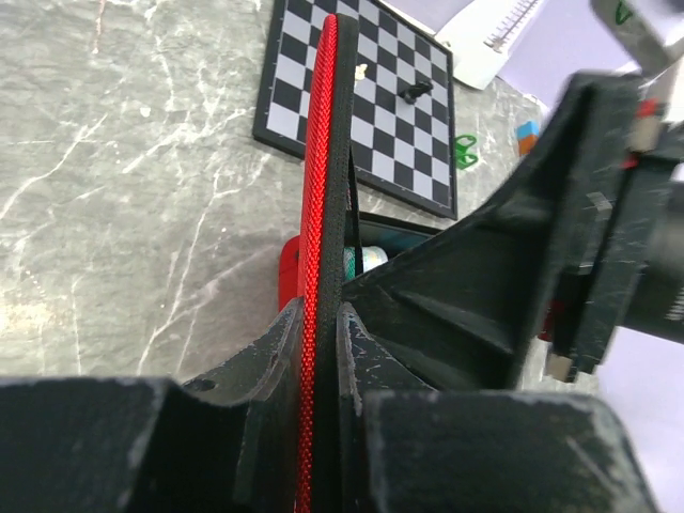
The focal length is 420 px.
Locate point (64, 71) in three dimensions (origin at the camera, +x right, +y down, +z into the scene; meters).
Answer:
(-0.246, -0.168, 0.368)

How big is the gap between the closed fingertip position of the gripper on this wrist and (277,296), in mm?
291

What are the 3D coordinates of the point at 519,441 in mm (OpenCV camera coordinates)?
(13, 14, 31)

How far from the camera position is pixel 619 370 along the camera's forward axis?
2.483ft

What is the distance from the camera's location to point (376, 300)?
15.5cm

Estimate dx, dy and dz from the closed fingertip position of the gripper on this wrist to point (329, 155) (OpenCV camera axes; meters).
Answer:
(0.002, -0.053, -0.006)

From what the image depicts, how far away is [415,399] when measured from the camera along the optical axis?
33 mm

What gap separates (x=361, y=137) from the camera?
53.1 centimetres

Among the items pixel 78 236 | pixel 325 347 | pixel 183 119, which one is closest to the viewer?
pixel 325 347

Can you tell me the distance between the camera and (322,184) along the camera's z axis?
140 mm

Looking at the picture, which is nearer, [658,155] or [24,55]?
[658,155]

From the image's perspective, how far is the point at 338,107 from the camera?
14.9 centimetres

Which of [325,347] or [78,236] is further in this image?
[78,236]

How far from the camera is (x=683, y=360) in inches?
26.94

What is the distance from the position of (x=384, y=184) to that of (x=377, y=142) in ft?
0.191

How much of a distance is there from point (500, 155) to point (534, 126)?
118 millimetres

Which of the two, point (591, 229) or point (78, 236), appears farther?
point (78, 236)

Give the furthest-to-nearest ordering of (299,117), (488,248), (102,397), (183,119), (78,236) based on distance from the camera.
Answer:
1. (299,117)
2. (183,119)
3. (78,236)
4. (488,248)
5. (102,397)

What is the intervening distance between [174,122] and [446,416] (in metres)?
0.447

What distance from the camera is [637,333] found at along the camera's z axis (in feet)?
2.415

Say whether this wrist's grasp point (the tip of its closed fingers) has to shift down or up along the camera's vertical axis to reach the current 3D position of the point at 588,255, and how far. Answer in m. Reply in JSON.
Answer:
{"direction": "up", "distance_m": 0.019}

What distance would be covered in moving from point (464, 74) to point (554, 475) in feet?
2.588

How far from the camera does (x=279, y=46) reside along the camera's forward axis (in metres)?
0.493

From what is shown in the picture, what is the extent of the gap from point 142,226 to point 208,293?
0.277 ft

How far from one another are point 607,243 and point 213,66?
449 mm

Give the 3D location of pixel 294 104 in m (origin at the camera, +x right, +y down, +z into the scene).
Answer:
(-0.053, -0.179, 0.482)

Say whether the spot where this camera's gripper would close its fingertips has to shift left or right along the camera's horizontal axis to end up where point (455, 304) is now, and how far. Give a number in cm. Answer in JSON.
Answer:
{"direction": "right", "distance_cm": 4.5}
